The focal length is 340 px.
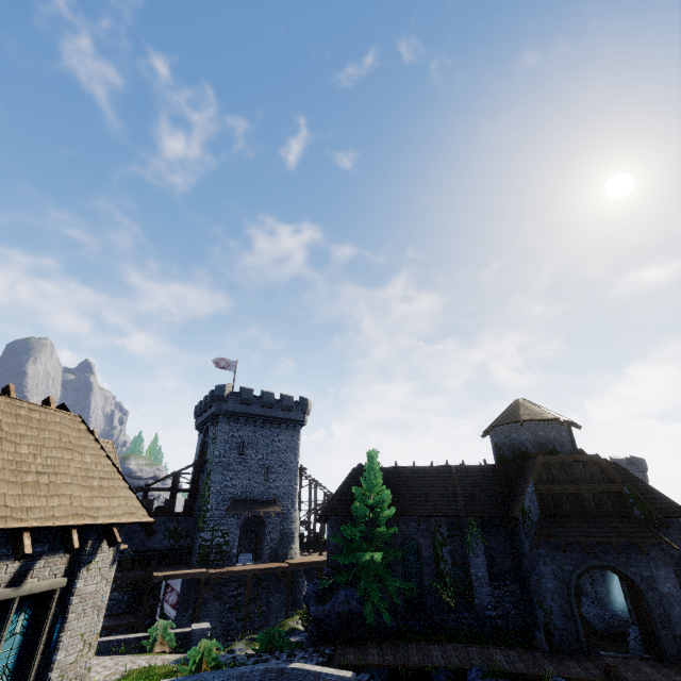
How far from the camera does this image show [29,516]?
317 inches

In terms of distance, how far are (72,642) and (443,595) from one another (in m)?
18.9

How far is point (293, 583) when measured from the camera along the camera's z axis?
112 feet

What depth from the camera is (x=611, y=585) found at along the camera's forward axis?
23188mm

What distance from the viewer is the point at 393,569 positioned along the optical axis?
21.6 m

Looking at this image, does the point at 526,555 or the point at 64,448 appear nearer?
the point at 64,448

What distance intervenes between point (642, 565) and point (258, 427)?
32645mm

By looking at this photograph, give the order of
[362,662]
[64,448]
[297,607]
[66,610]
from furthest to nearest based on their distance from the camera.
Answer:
[297,607]
[362,662]
[64,448]
[66,610]

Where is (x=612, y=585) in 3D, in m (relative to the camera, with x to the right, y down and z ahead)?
(18.50, 16.69, 23.17)

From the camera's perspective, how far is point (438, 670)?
48.6 feet

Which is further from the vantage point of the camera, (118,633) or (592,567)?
(118,633)

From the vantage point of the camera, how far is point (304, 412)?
137ft

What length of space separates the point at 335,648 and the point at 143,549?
22332 millimetres

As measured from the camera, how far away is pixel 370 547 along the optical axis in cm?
1944

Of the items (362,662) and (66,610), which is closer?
(66,610)

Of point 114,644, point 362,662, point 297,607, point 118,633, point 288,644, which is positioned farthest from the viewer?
point 297,607

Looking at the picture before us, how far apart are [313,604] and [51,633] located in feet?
44.5

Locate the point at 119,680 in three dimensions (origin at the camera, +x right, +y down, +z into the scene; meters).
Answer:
(-9.03, 13.90, 13.92)

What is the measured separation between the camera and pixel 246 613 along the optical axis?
29156 millimetres

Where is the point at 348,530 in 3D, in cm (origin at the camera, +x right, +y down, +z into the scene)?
(45, 1083, 1941)

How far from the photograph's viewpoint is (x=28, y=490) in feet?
27.6

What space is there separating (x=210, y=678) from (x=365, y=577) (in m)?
8.66

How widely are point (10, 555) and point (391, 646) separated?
56.7ft
